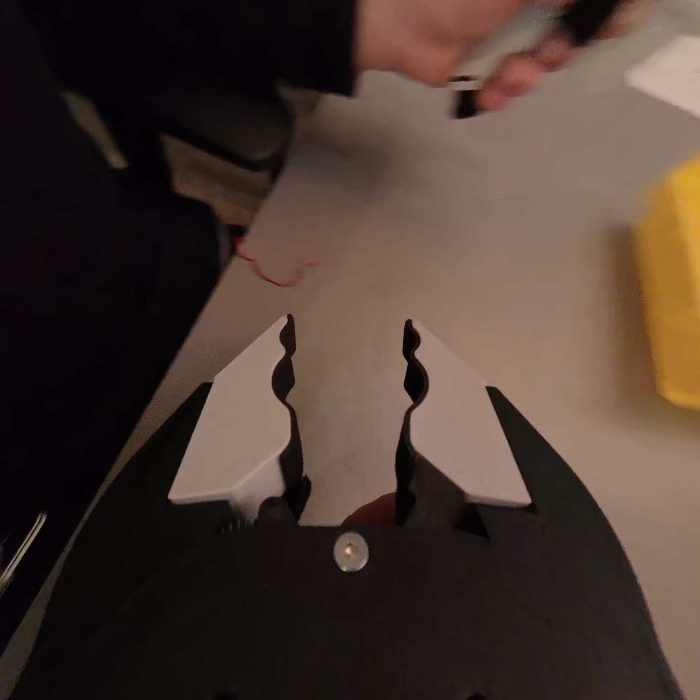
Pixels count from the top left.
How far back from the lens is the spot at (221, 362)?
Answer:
about 20.5 centimetres
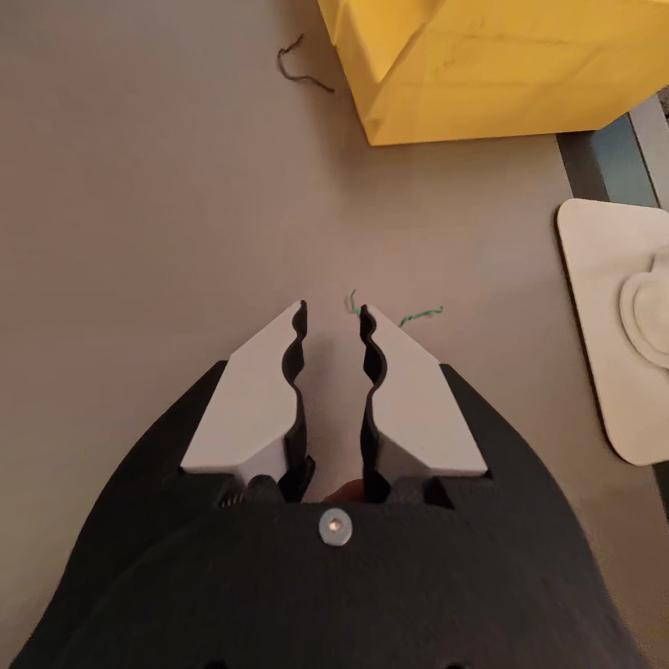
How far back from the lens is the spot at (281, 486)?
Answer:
about 15.4 centimetres
